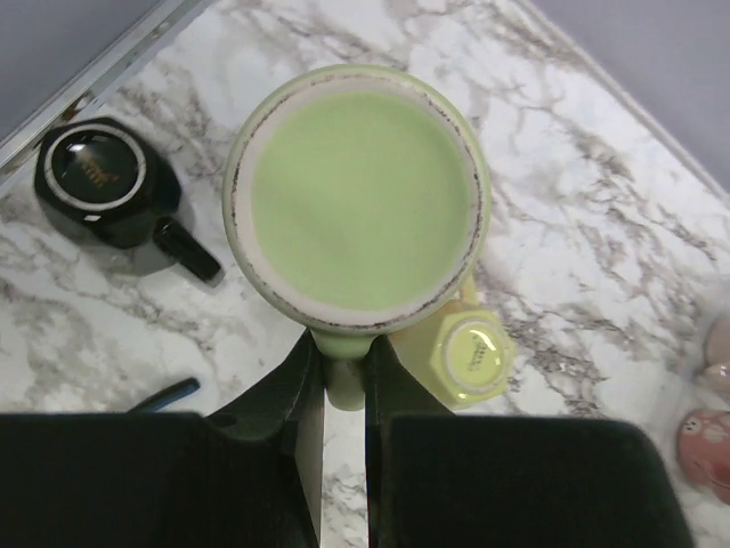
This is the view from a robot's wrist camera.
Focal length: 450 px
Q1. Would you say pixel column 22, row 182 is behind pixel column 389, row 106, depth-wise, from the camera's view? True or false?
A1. true

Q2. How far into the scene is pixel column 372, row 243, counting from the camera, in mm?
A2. 99

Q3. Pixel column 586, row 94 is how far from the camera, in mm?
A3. 501

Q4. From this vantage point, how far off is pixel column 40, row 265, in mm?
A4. 316

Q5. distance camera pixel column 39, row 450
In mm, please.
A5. 33

